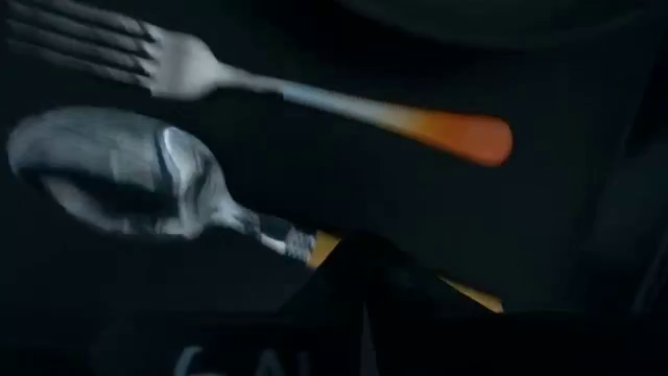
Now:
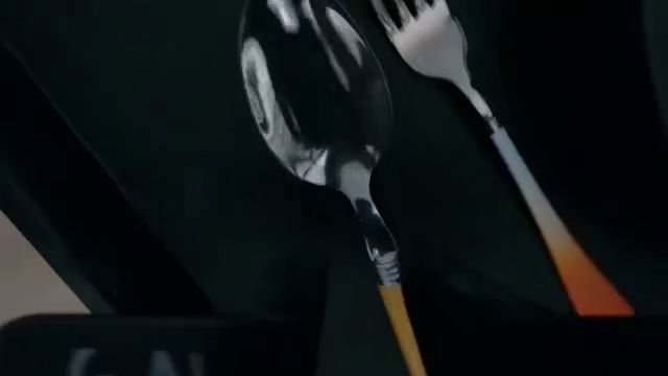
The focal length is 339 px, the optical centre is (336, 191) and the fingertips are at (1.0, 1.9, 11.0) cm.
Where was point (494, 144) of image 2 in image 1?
[291, 102]
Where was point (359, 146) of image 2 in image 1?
[200, 182]
